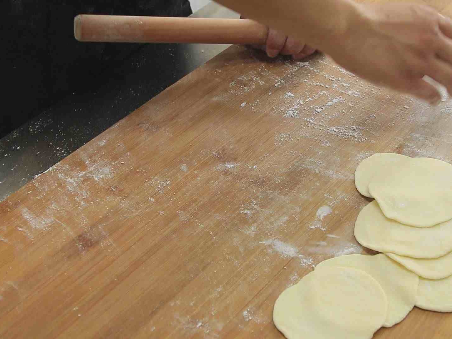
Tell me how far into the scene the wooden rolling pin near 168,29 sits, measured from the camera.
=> I'd estimate 84.2 cm.
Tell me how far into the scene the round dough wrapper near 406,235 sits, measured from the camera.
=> I'd estimate 74.5 cm.
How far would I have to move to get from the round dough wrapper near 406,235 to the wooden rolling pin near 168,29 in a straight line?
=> I'd say 33.0 cm.
